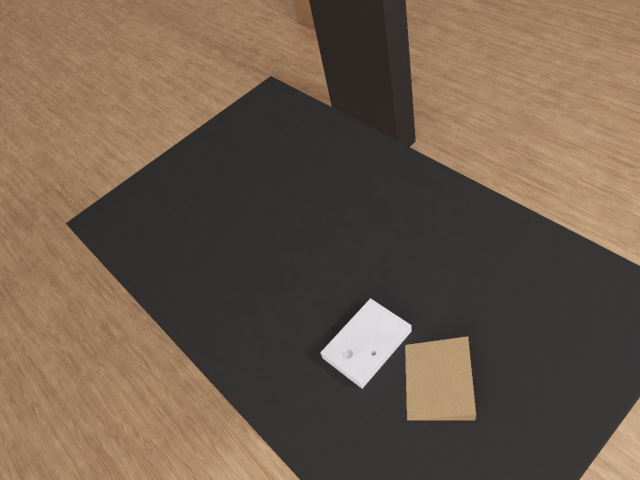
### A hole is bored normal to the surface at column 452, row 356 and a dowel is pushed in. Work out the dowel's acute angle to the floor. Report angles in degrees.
76

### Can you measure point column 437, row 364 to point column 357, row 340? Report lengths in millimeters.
116

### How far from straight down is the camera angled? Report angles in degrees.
40

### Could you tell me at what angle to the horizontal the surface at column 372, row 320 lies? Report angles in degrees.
0

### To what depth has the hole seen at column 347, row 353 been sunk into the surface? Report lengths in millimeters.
4

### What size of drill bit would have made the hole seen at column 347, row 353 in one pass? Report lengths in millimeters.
16

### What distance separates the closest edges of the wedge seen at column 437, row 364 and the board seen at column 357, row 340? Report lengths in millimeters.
6

